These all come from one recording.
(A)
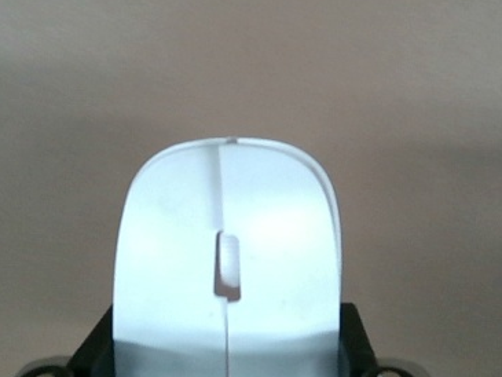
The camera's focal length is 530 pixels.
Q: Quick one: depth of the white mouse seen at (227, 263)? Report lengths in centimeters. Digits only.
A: 12.8
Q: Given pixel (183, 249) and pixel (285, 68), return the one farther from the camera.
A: pixel (285, 68)
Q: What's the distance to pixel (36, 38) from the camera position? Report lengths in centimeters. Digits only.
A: 27.1
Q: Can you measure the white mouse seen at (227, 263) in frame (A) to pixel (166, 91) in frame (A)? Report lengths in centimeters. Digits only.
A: 16.4
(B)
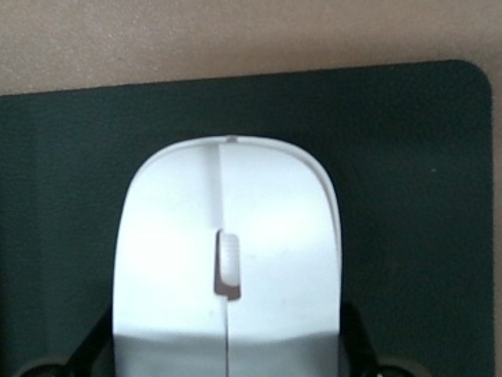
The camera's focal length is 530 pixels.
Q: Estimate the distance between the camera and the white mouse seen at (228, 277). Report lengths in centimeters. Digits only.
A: 12.9
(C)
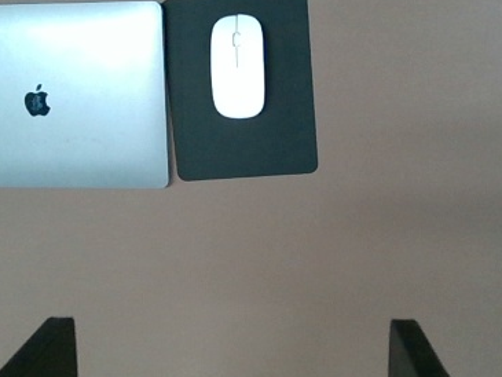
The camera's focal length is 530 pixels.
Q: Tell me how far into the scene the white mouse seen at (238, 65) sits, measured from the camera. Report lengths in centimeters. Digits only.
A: 57.5
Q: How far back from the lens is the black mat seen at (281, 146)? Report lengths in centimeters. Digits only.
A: 60.9
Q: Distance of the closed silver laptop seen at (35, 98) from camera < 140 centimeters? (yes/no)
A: yes
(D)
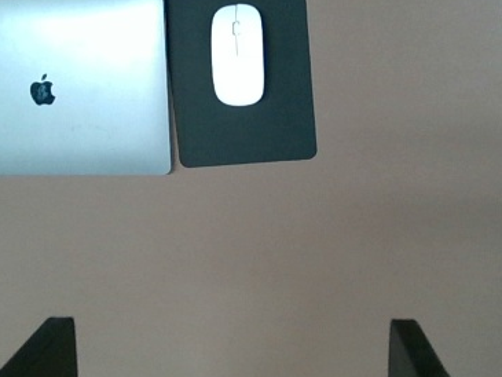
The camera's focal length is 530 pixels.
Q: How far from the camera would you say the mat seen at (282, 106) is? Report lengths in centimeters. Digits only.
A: 61.4
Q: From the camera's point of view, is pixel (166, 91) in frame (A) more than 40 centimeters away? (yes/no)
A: no
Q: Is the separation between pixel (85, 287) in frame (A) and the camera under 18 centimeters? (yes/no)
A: no
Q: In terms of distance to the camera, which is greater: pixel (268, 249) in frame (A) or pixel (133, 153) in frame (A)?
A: pixel (133, 153) in frame (A)
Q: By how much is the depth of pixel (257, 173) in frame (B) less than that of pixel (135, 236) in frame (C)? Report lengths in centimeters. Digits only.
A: 52.3
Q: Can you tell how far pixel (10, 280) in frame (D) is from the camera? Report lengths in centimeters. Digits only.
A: 69.8
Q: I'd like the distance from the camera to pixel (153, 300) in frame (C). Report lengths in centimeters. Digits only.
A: 66.9
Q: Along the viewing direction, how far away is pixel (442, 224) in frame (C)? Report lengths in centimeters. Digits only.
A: 61.7
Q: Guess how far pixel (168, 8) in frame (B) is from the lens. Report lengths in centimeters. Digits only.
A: 15.4
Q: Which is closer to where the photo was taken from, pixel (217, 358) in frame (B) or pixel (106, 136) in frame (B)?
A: pixel (217, 358) in frame (B)
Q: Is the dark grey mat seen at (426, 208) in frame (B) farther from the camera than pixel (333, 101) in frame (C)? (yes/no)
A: no
